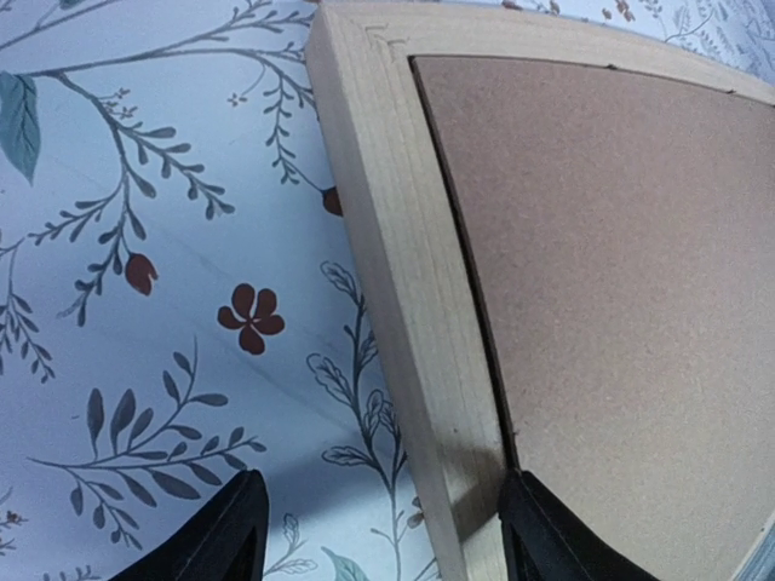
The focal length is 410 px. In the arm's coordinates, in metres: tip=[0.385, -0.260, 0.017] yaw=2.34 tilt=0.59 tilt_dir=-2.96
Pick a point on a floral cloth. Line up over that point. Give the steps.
Floral cloth: pixel (187, 339)
Where the gripper would land: (365, 469)
Offset right in the image ≈ -0.047 m
Offset up in the image ≈ 0.038 m
Image right, in the arm's axes = (cos(yaw), sin(yaw)) = (cos(2.34), sin(2.34)) = (-0.696, 0.718)
Image up, in the arm's axes = (-sin(yaw), cos(yaw)) = (-0.718, -0.696)
Move = offset right × image right + offset up × image up = -0.047 × (-0.696, 0.718) + 0.038 × (-0.718, -0.696) = (0.005, -0.060) m
Goal = tip + move = (0.385, -0.260) + (0.005, -0.060) = (0.390, -0.320) m
Distance to move = √(0.005² + (-0.060)²) = 0.060 m
Already lined up (within 0.02 m)? 0.060 ≥ 0.02, so no
